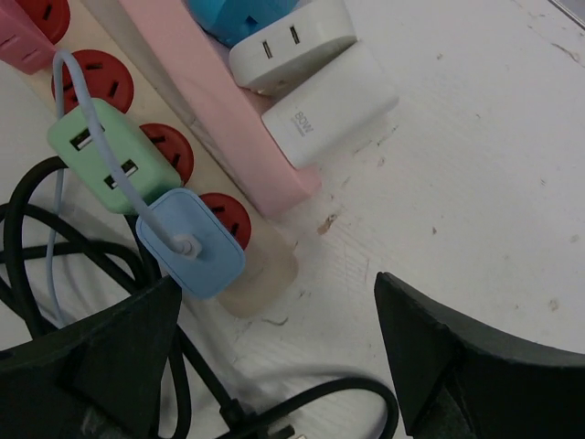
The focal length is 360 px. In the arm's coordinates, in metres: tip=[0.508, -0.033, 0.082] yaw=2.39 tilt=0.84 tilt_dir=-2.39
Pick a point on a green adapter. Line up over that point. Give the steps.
Green adapter: pixel (151, 174)
Where the gripper would land: (274, 262)
Error right in the image ~ -0.051 m
Error up in the image ~ 0.043 m
Image right, in the arm's axes = (cos(yaw), sin(yaw)) = (cos(2.39), sin(2.39)) = (-0.731, 0.683)
Image up, in the arm's axes = (-sin(yaw), cos(yaw)) = (-0.683, -0.731)
Move = error right * image right + error up * image up = -0.051 * (-0.731, 0.683) + 0.043 * (-0.683, -0.731) = (0.008, -0.066) m
Goal = tip + move = (0.508, -0.033) + (0.008, -0.066) = (0.516, -0.099) m
Distance to move = sqrt(0.008**2 + (-0.066)**2) = 0.066 m
Lined up already (within 0.02 m)? 0.066 >= 0.02, so no
